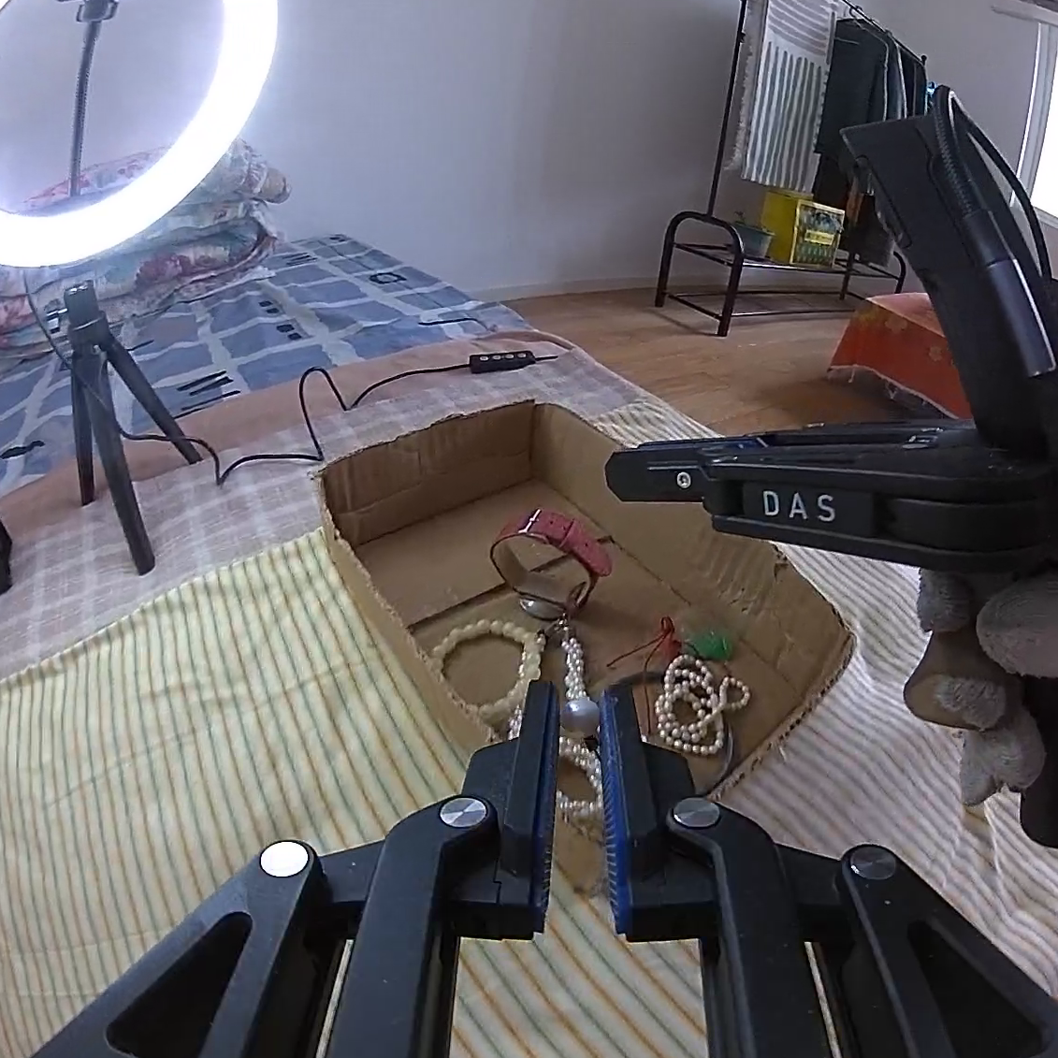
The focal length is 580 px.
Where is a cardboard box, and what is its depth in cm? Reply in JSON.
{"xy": [413, 510], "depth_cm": 35.3}
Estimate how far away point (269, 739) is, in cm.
23.7
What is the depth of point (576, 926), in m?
0.19
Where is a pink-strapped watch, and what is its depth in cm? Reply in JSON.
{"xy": [549, 599], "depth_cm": 31.1}
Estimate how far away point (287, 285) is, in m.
0.88
